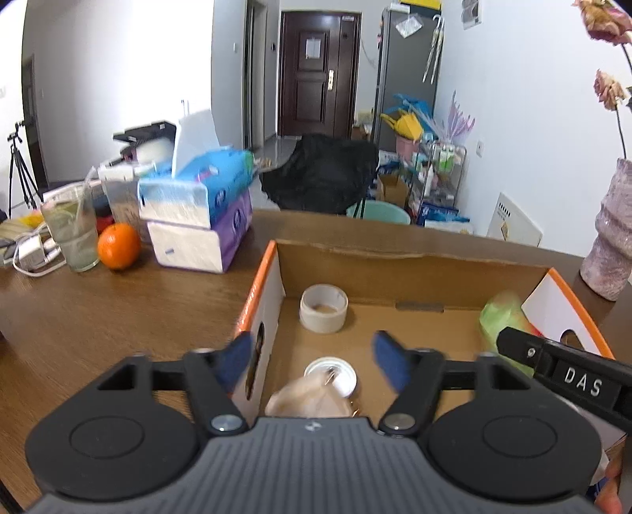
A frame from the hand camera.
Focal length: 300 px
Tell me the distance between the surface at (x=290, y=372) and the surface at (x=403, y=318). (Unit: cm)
Approximately 13.3 centimeters.
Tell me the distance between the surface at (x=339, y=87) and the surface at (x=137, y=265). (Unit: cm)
Approximately 442.8 centimeters.
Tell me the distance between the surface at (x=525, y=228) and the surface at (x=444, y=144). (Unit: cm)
Approximately 89.8 centimeters.
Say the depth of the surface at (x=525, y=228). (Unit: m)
Maybe 0.995 meters.
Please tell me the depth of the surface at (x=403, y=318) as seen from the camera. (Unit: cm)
I'd estimate 29.9 centimeters.
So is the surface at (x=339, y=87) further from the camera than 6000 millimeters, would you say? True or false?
False
